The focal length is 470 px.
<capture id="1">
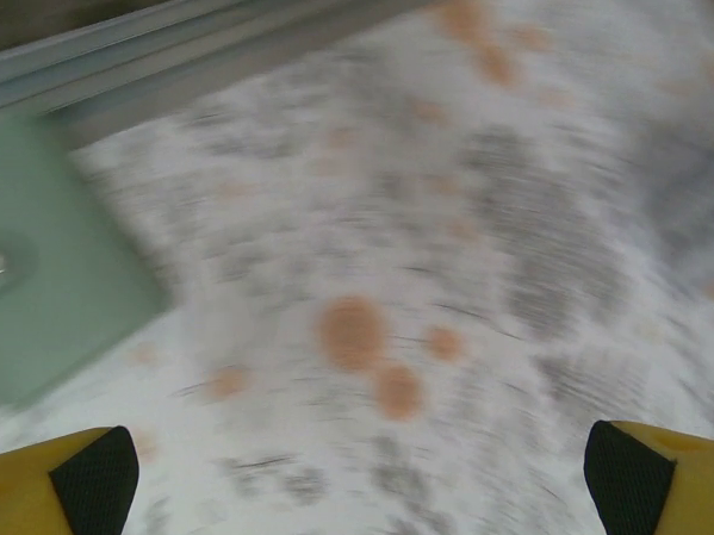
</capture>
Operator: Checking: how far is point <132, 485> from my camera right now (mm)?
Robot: Approximately 92 millimetres
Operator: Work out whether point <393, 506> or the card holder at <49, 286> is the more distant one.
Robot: Point <393, 506>
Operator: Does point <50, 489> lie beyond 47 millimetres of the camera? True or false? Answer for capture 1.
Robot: True
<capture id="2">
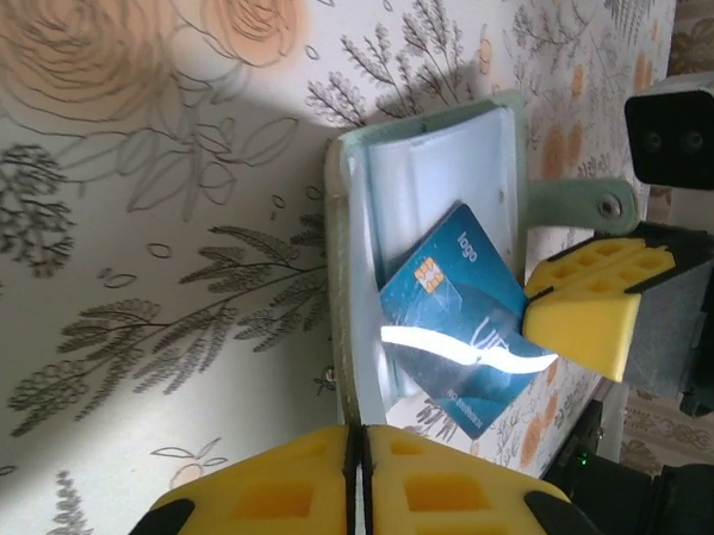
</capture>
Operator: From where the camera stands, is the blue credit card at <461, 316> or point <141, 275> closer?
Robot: Point <141, 275>
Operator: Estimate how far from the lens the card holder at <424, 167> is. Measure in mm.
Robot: Approximately 143 millimetres
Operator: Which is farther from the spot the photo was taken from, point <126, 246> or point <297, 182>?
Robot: Point <297, 182>
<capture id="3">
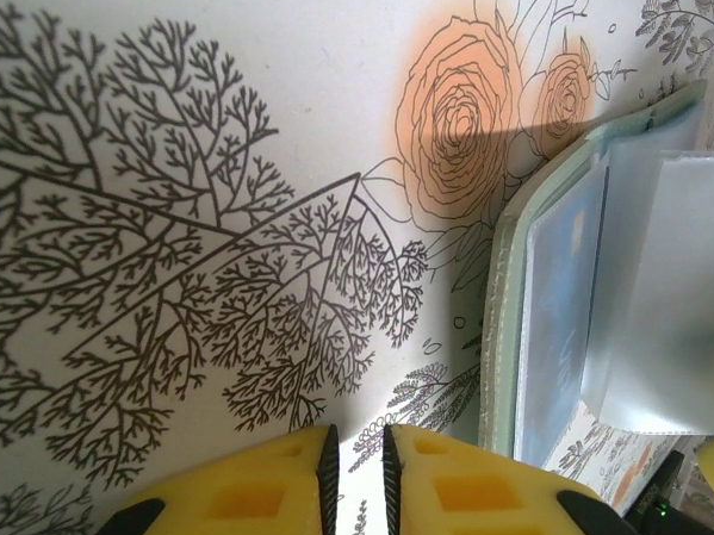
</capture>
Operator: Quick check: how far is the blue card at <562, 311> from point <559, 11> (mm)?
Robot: Approximately 71 millimetres
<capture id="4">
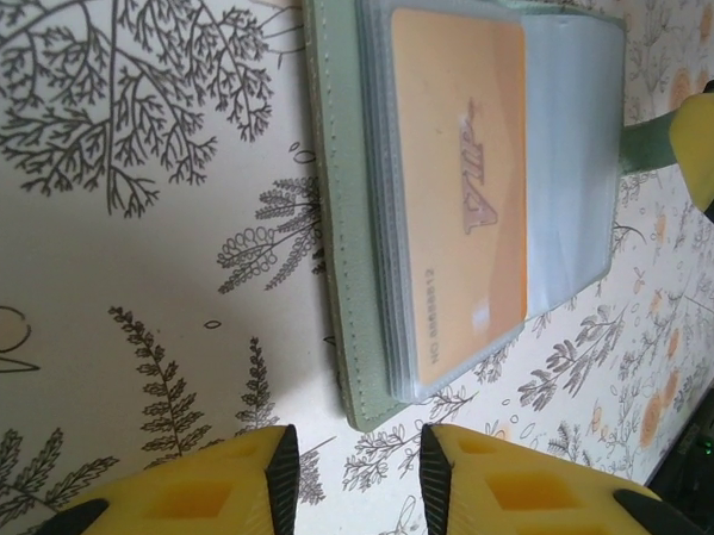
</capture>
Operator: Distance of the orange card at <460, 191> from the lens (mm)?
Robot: Approximately 115 millimetres
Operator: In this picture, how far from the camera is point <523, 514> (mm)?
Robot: Approximately 58 millimetres
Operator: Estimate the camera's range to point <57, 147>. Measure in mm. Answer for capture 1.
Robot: Approximately 201 millimetres
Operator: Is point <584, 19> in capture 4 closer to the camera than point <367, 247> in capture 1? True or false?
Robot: True
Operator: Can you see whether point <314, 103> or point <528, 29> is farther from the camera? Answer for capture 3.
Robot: Point <528, 29>
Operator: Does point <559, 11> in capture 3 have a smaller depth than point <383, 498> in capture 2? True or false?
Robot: False
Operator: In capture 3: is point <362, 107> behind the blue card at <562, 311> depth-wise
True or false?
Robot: False
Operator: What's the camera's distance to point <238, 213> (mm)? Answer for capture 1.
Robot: Approximately 233 millimetres
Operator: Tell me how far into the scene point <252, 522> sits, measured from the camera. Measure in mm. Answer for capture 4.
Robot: Approximately 59 millimetres
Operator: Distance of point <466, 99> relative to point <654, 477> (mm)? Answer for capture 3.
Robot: Approximately 496 millimetres
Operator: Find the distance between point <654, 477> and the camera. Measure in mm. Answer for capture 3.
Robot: Approximately 441 millimetres
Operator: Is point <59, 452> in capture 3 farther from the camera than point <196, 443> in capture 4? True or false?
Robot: False
